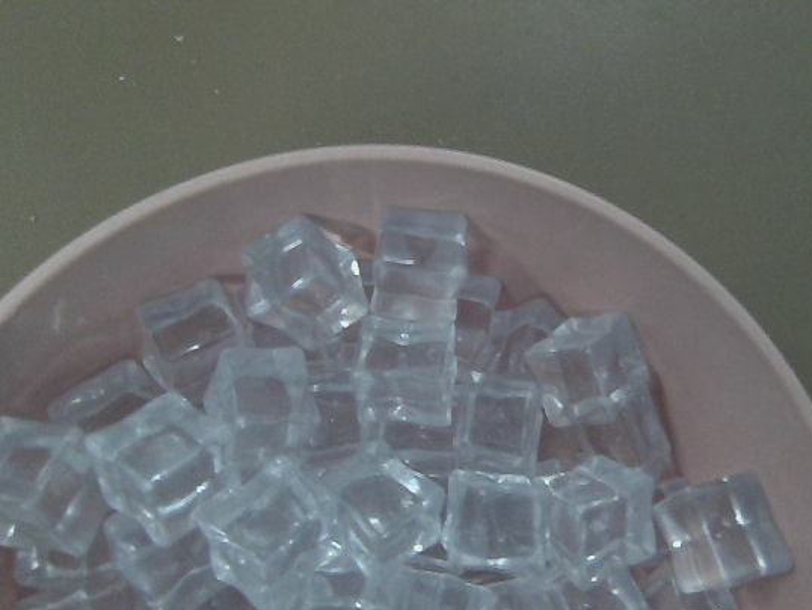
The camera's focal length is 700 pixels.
Query: What's the grasp width for the ice at (x=304, y=290), in centimeters?
Result: Around 2.9cm
